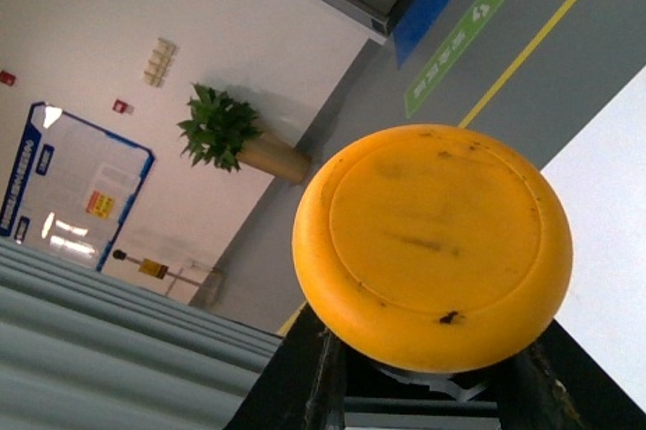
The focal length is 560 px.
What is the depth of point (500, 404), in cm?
8.0
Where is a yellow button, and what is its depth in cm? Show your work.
Location: (433, 239)
Opposite edges: (293, 249), (569, 249)
Apparent size = 569 - 293 = 276 px
True size ≈ 3.7 cm
Distance from the camera = focal length × true size / apparent size = 560 × 3.7 / 276 = 7.5 cm
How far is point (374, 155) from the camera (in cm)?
8.0
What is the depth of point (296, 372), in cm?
7.2
